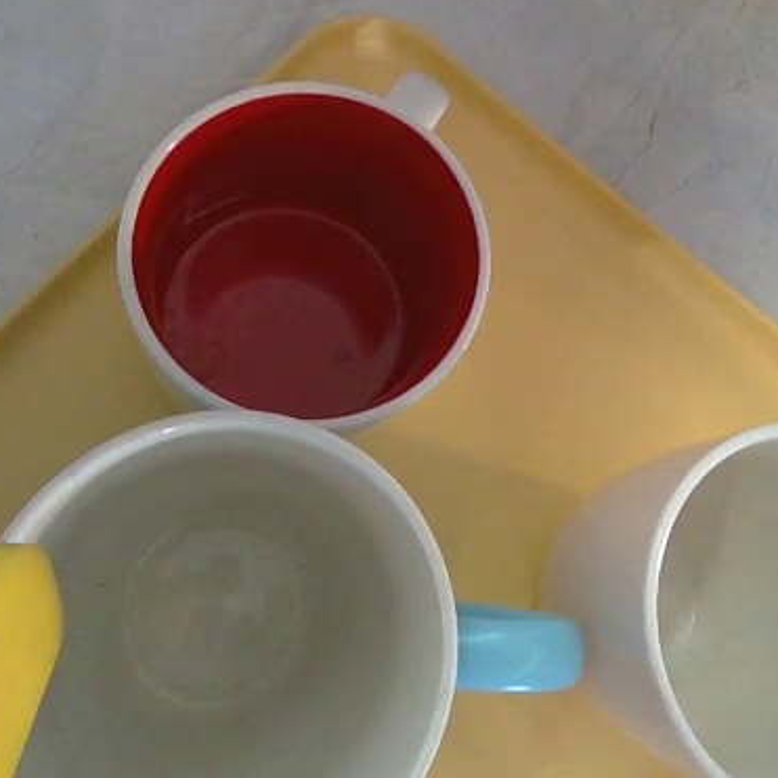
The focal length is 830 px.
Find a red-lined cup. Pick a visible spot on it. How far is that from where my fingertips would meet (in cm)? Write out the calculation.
Where the fingertips would meet: pixel (468, 589), depth ≈ 9.3 cm
Red-lined cup: pixel (303, 252), depth ≈ 26.3 cm
Forward = object depth − fingertip depth = 26.3 − 9.3 = 17.0 cm
Right of the fingertips ≈ -5.1 cm
Down from the fingertips ≈ -4.3 cm
Distance = √(forward² + right² + down²) = √(17.0² + (-5.1)² + (-4.3)²) = 18.3 cm
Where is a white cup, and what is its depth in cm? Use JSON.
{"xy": [718, 577], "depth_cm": 26.0}
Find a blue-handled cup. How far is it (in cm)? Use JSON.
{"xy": [267, 625], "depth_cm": 22.9}
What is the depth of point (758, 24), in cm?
36.1
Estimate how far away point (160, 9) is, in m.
0.29
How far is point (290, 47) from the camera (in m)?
0.29
